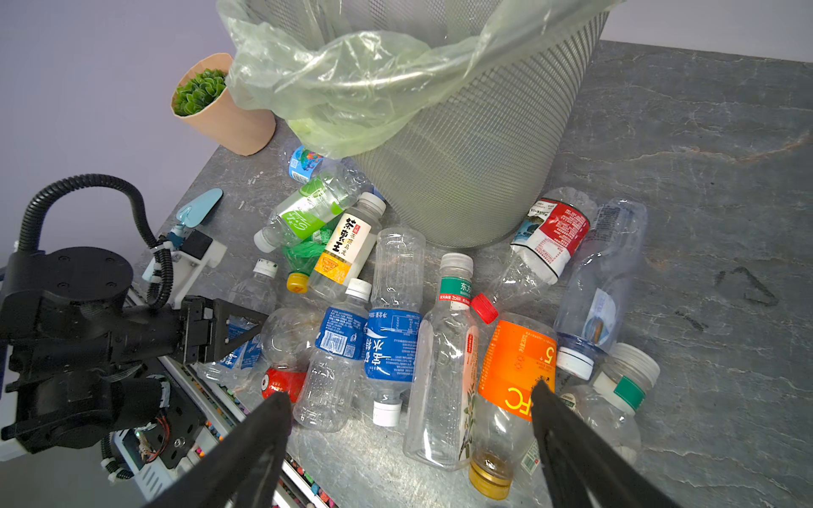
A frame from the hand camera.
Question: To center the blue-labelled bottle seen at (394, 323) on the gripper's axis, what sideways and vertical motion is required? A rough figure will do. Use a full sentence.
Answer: Move the gripper 2 centimetres to the left and 13 centimetres down.

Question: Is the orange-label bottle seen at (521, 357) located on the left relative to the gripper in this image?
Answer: nope

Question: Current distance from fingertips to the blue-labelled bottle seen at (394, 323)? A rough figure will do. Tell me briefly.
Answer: Something like 23 centimetres.

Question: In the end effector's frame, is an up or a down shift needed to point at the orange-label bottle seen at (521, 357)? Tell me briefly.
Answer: Shift down.

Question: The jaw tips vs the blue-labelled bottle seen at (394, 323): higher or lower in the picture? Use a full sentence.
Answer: The jaw tips are lower in the picture.

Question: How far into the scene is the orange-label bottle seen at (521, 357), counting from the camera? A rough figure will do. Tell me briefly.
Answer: Approximately 28 centimetres.

